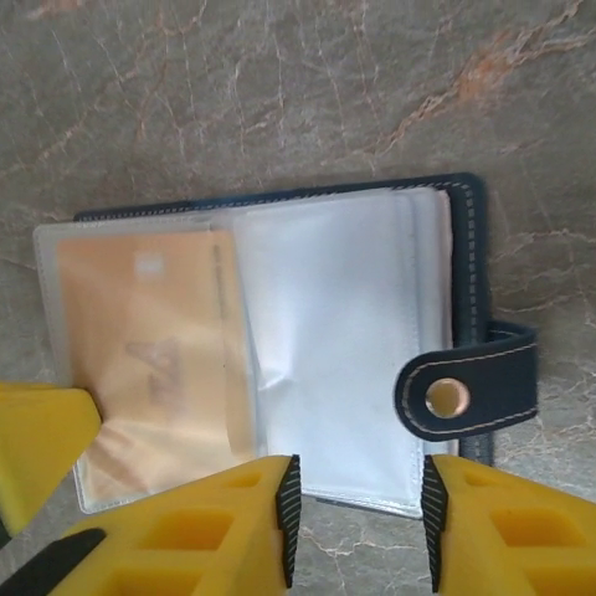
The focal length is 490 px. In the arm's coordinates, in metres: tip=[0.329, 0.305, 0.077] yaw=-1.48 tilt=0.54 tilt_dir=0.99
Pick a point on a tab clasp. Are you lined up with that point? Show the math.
Tab clasp: at (467, 391)
Spot straight below the gripper: (405, 430)
Offset right in the picture ≈ 0.013 m
Offset up in the picture ≈ 0.009 m
Picture right, in the arm's axes = (cos(yaw), sin(yaw)) = (cos(-1.48), sin(-1.48)) = (0.091, -0.996)
Picture up, in the arm's axes = (-sin(yaw), cos(yaw)) = (0.996, 0.091)
Move = offset right · picture right + offset up · picture up = 0.013 · (0.091, -0.996) + 0.009 · (0.996, 0.091) = (0.010, -0.012) m
New position = tip + move = (0.329, 0.305) + (0.010, -0.012) = (0.339, 0.293) m
Length of the move = √(0.010² + (-0.012)²) = 0.016 m
Lined up (within 0.02 m)? 0.016 < 0.02, so yes
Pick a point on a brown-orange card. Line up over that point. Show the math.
Brown-orange card: at (158, 360)
Spot straight below the gripper: (405, 430)
Offset right in the picture ≈ -0.090 m
Offset up in the picture ≈ 0.004 m
Picture right, in the arm's axes = (cos(yaw), sin(yaw)) = (cos(-1.48), sin(-1.48)) = (0.091, -0.996)
Picture up, in the arm's axes = (-sin(yaw), cos(yaw)) = (0.996, 0.091)
Move = offset right · picture right + offset up · picture up = -0.090 · (0.091, -0.996) + 0.004 · (0.996, 0.091) = (-0.004, 0.090) m
New position = tip + move = (0.329, 0.305) + (-0.004, 0.090) = (0.325, 0.395) m
Length of the move = √((-0.004)² + 0.090²) = 0.090 m
Already lined up (within 0.02 m)? 0.090 ≥ 0.02, so no
